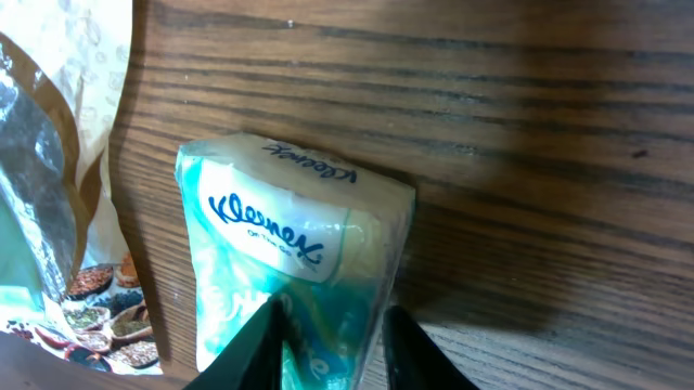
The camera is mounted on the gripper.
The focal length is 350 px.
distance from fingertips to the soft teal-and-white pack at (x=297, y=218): 1.4 inches.
